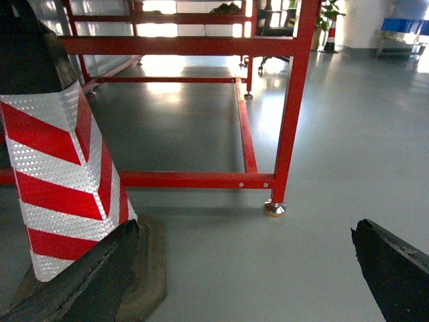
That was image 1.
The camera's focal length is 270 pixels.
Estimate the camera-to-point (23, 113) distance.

45.9 centimeters

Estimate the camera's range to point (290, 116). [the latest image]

76.4 centimeters

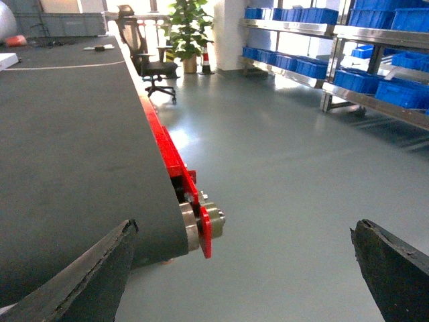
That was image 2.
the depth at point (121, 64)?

148.8 centimeters

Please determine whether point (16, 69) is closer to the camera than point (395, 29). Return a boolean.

true

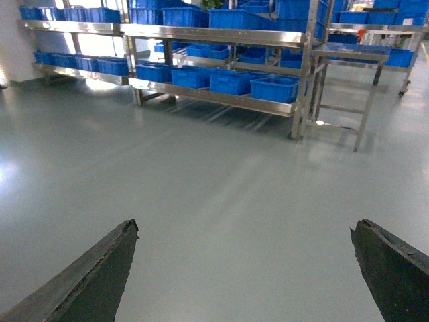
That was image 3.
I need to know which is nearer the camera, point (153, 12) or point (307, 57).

point (307, 57)

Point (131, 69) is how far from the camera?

305.4 centimeters

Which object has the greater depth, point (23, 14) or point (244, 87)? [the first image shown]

point (244, 87)

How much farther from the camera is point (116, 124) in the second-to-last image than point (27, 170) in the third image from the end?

27.0 centimeters

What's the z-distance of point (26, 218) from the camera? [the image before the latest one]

42.3 centimeters

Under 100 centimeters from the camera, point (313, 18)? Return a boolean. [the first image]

true

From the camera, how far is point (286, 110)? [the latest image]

224.8 centimeters

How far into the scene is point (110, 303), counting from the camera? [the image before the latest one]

8.2 centimeters

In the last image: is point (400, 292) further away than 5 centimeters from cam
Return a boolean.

true

